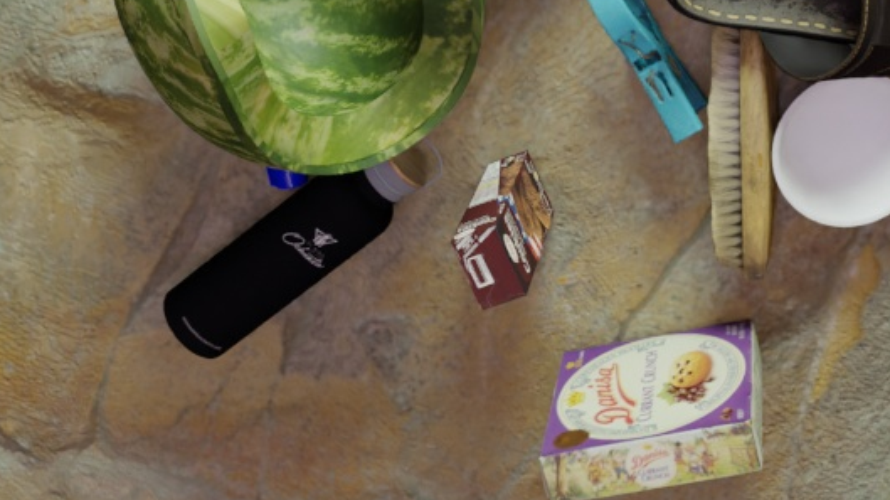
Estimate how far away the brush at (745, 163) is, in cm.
106.2
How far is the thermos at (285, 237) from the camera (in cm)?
110.2
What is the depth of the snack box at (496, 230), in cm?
104.6
